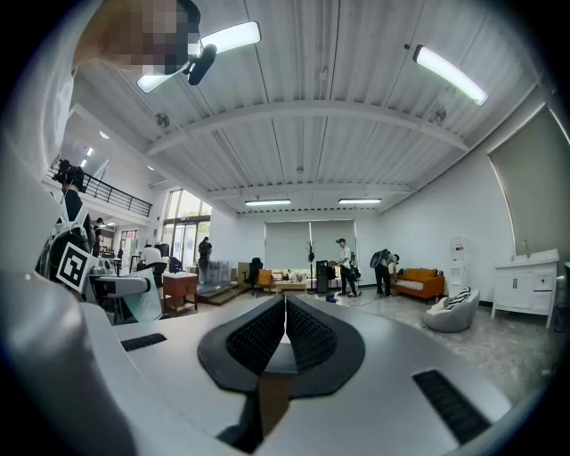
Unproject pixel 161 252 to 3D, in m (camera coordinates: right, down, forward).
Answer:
(-5.882, 1.048, 4.959)

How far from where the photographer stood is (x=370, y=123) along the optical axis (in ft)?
4.627

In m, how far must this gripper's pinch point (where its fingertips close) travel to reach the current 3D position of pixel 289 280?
4.365

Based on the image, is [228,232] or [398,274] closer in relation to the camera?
[398,274]

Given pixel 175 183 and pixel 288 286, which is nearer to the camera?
pixel 175 183

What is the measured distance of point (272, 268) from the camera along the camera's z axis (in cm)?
481.4

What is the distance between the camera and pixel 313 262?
4746mm

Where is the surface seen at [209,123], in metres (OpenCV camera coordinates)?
(-0.957, -1.338, 1.282)

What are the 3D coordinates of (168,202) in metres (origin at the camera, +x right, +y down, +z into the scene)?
(-6.359, -1.501, 5.839)

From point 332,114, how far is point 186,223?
6.823 m

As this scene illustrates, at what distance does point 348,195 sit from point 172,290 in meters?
4.823

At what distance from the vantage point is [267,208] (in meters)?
4.799

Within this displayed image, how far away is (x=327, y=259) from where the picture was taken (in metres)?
4.718

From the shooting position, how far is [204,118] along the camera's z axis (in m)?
1.324

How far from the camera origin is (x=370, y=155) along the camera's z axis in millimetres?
2039

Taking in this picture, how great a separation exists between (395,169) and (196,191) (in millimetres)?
4713

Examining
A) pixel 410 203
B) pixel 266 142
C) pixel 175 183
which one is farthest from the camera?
pixel 410 203

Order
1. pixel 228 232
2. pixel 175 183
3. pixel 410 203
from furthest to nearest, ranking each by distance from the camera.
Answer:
pixel 228 232
pixel 410 203
pixel 175 183

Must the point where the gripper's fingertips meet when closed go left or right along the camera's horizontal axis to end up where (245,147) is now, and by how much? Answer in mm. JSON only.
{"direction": "left", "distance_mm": 676}

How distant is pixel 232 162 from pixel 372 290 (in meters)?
5.144

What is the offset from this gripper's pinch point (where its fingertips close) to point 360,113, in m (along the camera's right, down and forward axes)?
(0.851, -1.390, 1.026)

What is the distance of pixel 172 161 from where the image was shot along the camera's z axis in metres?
2.038

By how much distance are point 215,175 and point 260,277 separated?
3.041m

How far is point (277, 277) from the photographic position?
4315 mm

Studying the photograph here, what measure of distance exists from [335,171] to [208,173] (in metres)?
2.737

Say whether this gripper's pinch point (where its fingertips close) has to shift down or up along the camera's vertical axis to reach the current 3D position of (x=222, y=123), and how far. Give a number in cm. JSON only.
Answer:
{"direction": "up", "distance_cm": 135.4}

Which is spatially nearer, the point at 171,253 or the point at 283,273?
the point at 283,273
